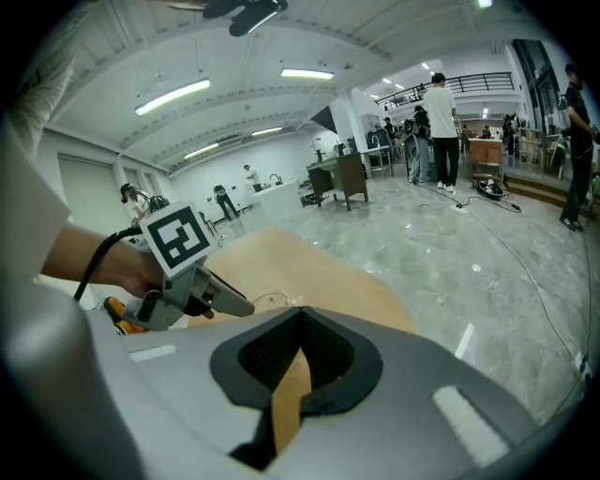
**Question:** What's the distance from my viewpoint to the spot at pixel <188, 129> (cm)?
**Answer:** 241.3cm from the camera.

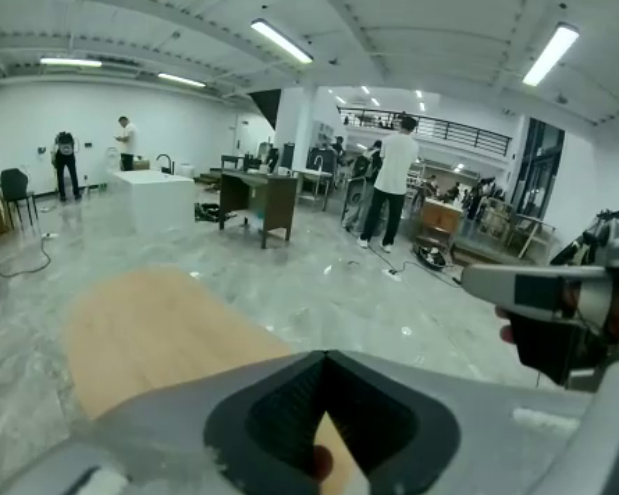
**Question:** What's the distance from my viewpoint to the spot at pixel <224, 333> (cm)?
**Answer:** 54.9cm from the camera.

